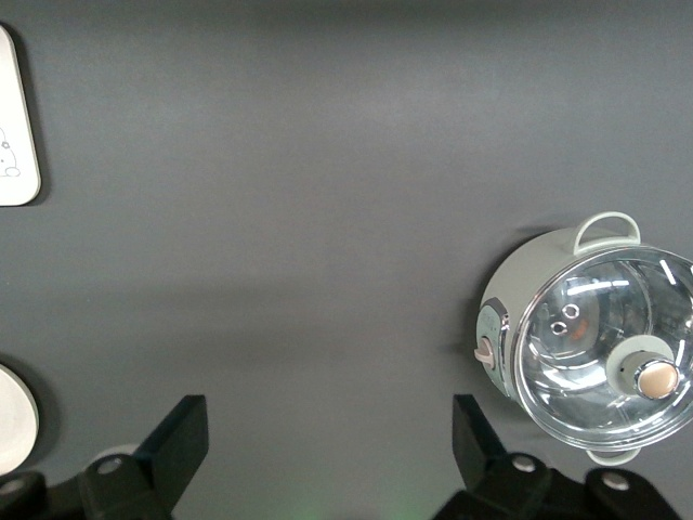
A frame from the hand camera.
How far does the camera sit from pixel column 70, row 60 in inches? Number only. 19.8
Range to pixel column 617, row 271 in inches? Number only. 19.0
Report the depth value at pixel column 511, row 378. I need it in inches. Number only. 18.3
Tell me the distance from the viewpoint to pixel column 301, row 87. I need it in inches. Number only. 20.1
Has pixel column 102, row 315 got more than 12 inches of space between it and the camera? Yes.
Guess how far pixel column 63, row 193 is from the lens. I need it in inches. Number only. 21.2
